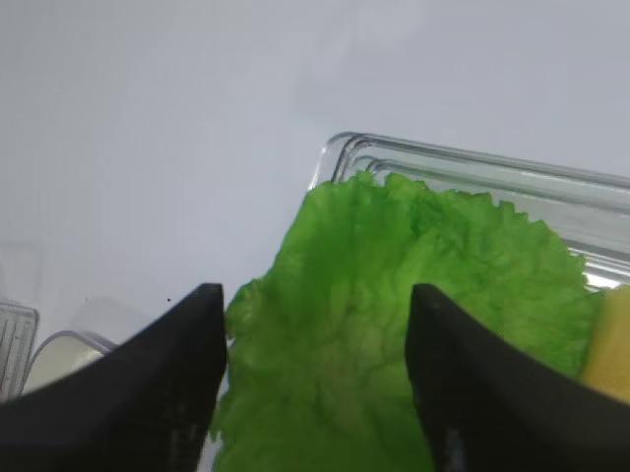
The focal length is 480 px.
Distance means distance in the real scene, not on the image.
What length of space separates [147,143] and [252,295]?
0.770 ft

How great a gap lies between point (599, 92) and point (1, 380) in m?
0.40

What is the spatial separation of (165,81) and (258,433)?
278 millimetres

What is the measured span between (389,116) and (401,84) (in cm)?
1.9

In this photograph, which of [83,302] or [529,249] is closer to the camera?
[529,249]

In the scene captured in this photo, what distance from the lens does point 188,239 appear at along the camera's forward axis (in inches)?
11.71

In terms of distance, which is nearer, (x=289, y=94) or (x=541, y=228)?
(x=541, y=228)

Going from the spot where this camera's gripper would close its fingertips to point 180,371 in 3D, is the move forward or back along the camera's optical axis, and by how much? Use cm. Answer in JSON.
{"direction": "back", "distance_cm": 3.4}

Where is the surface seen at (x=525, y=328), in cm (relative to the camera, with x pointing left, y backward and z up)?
(-7.3, -17.1, -3.8)

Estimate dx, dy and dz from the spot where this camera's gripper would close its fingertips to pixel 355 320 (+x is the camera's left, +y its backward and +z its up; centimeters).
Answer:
(-1.3, -4.0, -0.8)

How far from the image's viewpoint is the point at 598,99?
0.706 feet

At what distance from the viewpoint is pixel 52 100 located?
396mm

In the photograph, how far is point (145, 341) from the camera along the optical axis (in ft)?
0.29

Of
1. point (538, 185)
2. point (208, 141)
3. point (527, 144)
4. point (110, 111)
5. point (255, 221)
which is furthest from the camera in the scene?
point (110, 111)

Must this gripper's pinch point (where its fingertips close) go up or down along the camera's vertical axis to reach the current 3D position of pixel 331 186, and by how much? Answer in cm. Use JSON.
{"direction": "up", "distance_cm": 3.7}

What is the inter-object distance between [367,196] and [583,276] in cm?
8.3

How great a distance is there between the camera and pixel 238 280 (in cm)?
27.4

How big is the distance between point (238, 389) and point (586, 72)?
8.01 inches

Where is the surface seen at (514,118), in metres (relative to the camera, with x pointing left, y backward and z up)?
(-0.093, -0.229, 0.049)

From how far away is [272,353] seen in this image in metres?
0.14

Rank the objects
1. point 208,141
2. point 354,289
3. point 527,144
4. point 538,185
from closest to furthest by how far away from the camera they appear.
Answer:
1. point 354,289
2. point 538,185
3. point 527,144
4. point 208,141

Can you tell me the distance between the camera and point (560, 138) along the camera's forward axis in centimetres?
21.8

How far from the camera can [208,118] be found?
0.32 metres

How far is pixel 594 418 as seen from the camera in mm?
61

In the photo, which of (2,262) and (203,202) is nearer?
(203,202)

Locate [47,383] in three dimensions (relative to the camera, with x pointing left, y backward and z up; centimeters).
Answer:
(16.6, -29.8, -10.0)

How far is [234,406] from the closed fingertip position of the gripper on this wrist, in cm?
3.7
